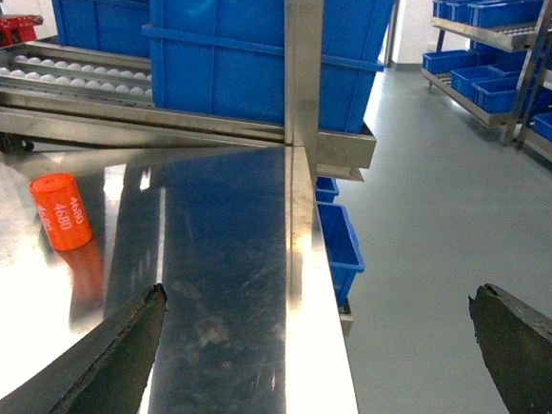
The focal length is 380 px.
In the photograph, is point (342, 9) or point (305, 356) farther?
point (342, 9)

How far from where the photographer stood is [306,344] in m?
0.337

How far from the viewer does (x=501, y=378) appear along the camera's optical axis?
8.6 cm

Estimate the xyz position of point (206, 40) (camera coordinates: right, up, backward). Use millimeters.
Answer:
(-134, 320, -733)

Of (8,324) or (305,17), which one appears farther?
(305,17)

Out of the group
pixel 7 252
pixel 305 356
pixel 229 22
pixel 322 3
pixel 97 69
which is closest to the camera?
pixel 305 356

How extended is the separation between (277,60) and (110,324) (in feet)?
2.422

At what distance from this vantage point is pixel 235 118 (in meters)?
0.790

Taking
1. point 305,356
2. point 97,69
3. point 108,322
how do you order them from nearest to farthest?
point 108,322
point 305,356
point 97,69

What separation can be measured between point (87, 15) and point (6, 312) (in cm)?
106.6

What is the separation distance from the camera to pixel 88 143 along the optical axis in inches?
30.00

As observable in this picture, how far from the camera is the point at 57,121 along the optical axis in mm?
735

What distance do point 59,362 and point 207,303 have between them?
1.040 feet

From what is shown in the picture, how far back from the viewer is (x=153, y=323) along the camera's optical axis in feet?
0.314

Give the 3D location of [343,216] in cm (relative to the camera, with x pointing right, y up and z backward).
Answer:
(22.8, -3.3, -129.8)

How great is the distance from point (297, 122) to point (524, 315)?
0.671m

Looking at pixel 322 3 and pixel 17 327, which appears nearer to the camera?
pixel 17 327

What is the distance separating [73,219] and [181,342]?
21.5cm

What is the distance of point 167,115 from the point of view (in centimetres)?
76.9

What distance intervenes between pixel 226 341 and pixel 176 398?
6.3 cm

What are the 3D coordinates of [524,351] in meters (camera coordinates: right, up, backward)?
(0.052, -0.030, -0.078)

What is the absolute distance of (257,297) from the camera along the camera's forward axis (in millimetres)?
387

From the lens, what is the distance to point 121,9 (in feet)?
3.715
